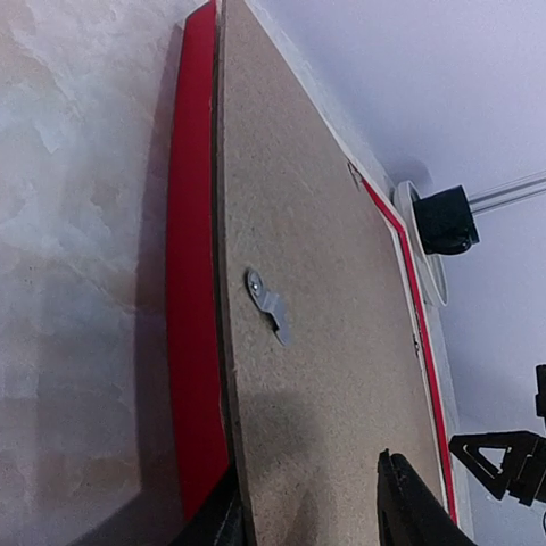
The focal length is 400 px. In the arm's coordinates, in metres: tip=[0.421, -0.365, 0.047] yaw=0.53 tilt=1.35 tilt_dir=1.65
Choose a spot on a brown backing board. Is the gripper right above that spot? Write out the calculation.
Brown backing board: at (320, 403)
Where the gripper would land: (296, 474)
Gap right in the image ≈ 0.018 m
Gap up in the image ≈ 0.025 m
Image right, in the arm's axes = (cos(yaw), sin(yaw)) = (cos(0.53), sin(0.53)) = (0.863, 0.506)
Image up, in the arm's axes = (-sin(yaw), cos(yaw)) = (-0.506, 0.863)
Move = gap right × image right + gap up × image up = 0.018 × (0.863, 0.506) + 0.025 × (-0.506, 0.863) = (0.003, 0.031) m
Target = tip + move = (0.421, -0.365) + (0.003, 0.031) = (0.424, -0.334) m
Distance to move = √(0.003² + 0.031²) = 0.031 m
Lined up (within 0.02 m)? 0.031 ≥ 0.02, so no
